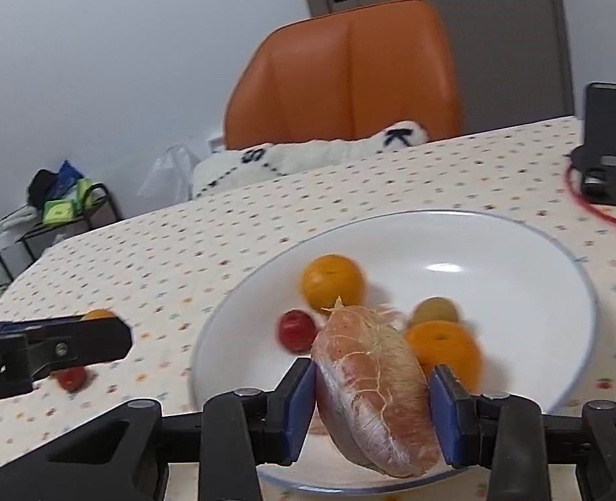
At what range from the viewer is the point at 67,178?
6.115 ft

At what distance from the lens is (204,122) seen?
1800mm

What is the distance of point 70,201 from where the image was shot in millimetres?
1810

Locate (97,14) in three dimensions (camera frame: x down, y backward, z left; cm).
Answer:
(-88.8, -161.2, 83.6)

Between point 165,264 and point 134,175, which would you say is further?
point 134,175

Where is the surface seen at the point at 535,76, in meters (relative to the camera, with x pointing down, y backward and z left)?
(-0.636, -1.562, -0.803)

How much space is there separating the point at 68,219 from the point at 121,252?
4.834ft

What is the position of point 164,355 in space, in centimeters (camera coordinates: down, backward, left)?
(7.3, -33.2, 10.2)

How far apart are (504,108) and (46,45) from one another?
181.7 cm

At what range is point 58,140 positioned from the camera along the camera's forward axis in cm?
187.3

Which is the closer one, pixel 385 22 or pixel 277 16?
pixel 385 22

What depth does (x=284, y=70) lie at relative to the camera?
34.56 inches

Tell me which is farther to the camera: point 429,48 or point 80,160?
point 80,160

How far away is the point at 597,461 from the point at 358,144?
2.421 feet

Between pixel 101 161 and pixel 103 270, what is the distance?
1598mm

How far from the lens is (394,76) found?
2.487ft

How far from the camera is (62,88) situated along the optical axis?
176.1 cm

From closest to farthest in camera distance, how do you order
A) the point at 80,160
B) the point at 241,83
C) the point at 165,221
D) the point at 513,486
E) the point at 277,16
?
the point at 513,486
the point at 165,221
the point at 241,83
the point at 277,16
the point at 80,160

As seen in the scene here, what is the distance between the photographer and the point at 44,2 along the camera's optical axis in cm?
158.6

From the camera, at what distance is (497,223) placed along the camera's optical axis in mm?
276

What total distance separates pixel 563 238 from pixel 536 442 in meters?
0.275

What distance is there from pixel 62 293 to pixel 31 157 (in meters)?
1.794

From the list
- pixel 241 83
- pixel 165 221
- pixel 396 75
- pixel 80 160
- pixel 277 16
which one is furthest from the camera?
pixel 80 160
